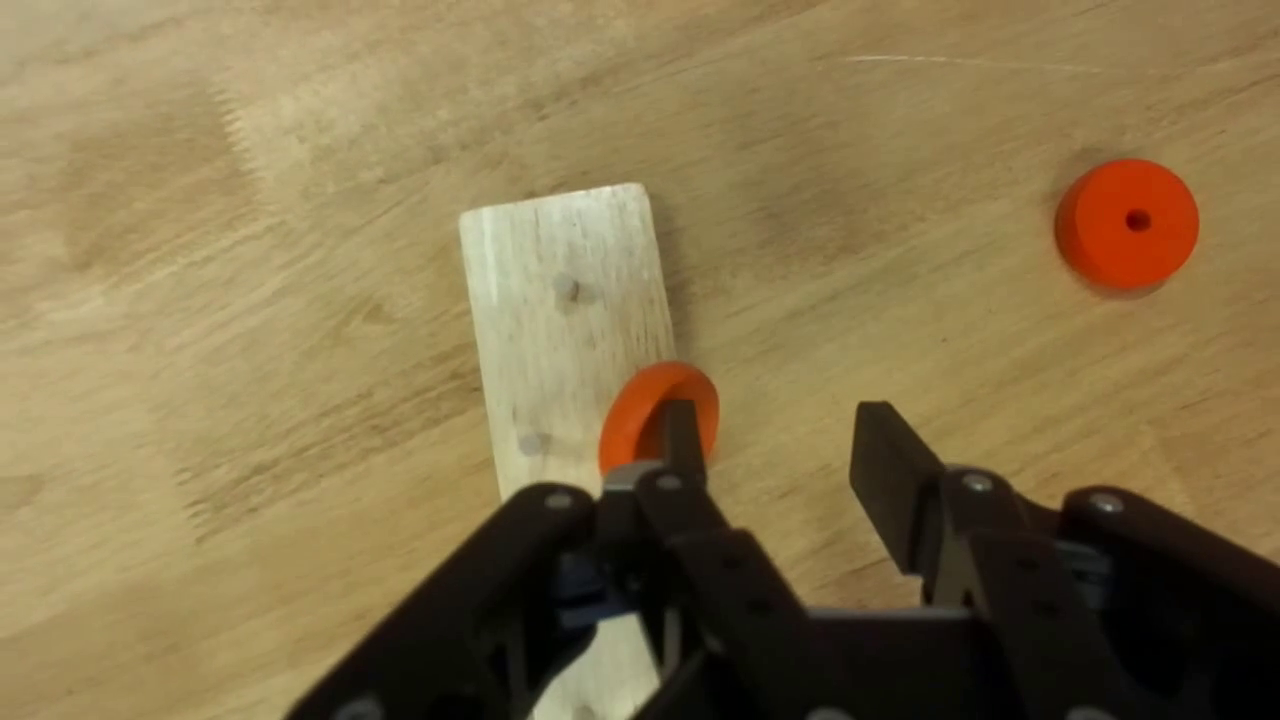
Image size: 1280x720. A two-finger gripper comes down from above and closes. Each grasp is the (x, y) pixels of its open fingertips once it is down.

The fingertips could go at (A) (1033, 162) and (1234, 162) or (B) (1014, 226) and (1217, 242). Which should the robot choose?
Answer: B

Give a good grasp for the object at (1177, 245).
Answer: [[1074, 137], [1155, 321]]

